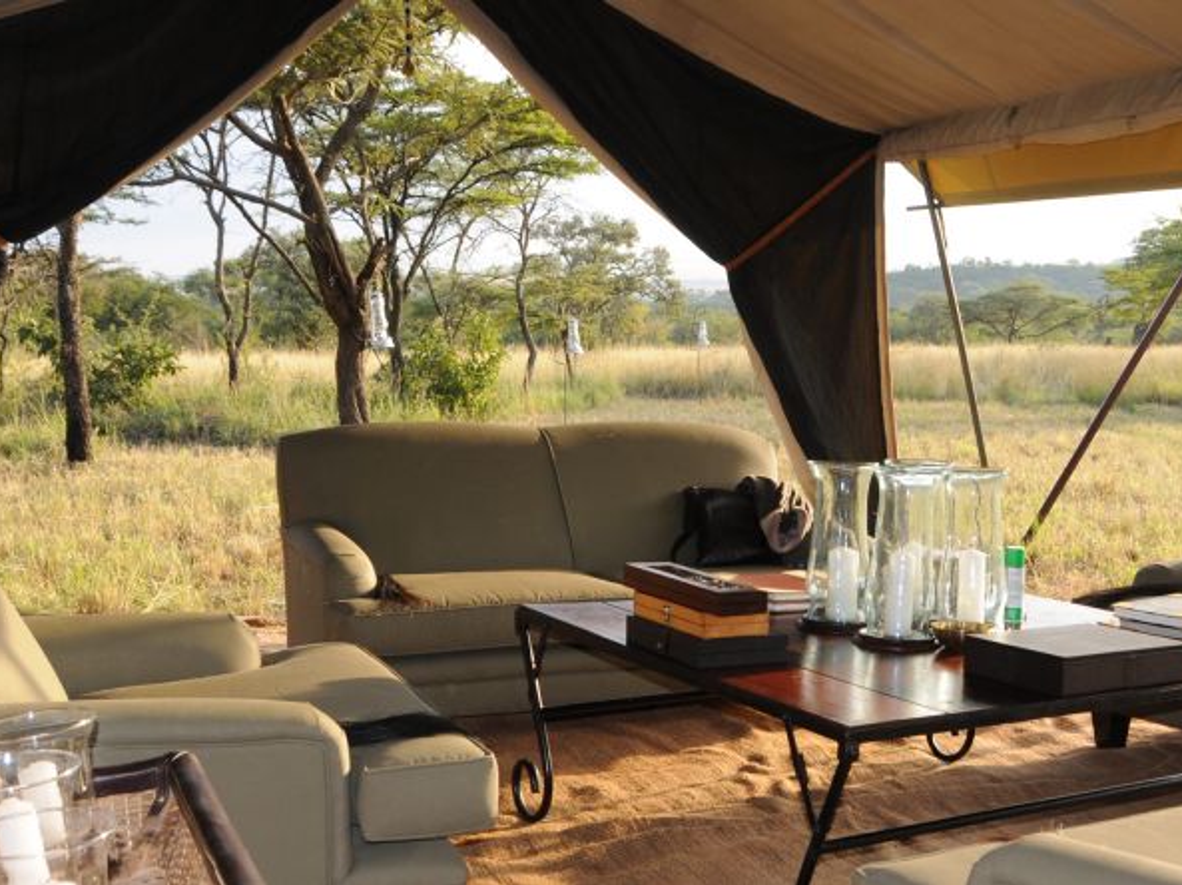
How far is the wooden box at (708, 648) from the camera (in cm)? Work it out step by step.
Endpoints: (625, 636), (792, 656)
Actual span: about 34.5 cm
Span in the image = sqrt((792 - 625)^2 + (656 - 636)^2) = 168 px
Focal length: about 1460 px
Depth = focal length * actual span / span in the image = 1460 * 34.5 / 168 = 299.8 cm
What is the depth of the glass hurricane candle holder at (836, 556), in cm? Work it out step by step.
Endpoints: (844, 462), (836, 631)
Actual span: about 39.0 cm
Span in the image = sqrt((844 - 836)^2 + (631 - 462)^2) = 169 px
Depth = focal length * actual span / span in the image = 1460 * 39.0 / 169 = 336.9 cm
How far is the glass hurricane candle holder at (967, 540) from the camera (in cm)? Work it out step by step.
Endpoints: (977, 468), (968, 633)
Actual span: about 36.2 cm
Span in the image = sqrt((977 - 968)^2 + (633 - 468)^2) = 165 px
Depth = focal length * actual span / span in the image = 1460 * 36.2 / 165 = 320.3 cm
